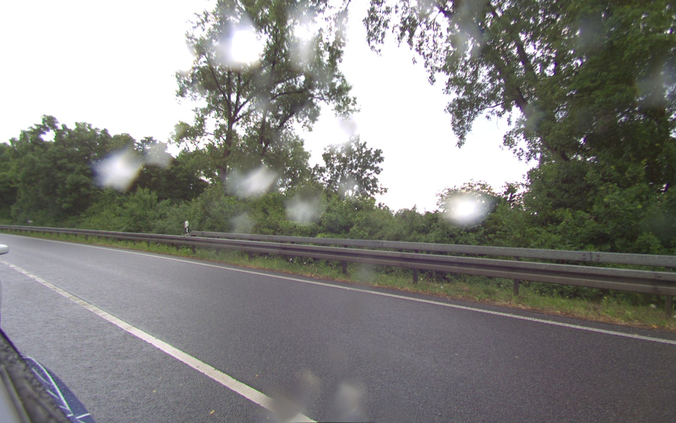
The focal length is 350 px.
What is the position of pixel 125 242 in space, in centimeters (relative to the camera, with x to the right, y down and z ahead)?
(-1043, 158, 1769)

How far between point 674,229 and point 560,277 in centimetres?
327

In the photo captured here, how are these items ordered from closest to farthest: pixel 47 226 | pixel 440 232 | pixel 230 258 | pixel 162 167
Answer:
pixel 440 232
pixel 230 258
pixel 162 167
pixel 47 226

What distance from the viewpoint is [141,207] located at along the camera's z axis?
2141 centimetres

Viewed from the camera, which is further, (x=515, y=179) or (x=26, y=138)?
(x=26, y=138)

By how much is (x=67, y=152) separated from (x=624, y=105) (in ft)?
129

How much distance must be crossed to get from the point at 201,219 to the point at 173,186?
14.7 metres

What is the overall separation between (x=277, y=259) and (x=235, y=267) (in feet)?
7.34

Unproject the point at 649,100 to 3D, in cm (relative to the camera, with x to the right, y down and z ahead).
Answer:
(646, -218, 717)

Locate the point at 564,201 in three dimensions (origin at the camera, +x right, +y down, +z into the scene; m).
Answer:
(5.60, -0.22, 8.50)

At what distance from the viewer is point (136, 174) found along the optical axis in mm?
29918

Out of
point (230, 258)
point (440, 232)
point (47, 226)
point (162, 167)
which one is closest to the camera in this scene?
point (440, 232)

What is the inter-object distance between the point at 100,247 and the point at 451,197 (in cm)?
1686

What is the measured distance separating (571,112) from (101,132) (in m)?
37.3

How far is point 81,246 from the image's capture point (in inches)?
732

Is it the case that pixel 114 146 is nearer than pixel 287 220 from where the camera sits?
No

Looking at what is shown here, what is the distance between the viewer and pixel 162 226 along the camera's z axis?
17.5 metres

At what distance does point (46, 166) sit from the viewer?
30.4 m

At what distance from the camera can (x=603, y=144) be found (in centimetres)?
857

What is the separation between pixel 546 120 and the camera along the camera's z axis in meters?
12.9

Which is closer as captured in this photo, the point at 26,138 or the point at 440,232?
the point at 440,232

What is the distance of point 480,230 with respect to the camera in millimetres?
9437

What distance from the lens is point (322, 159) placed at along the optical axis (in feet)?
141
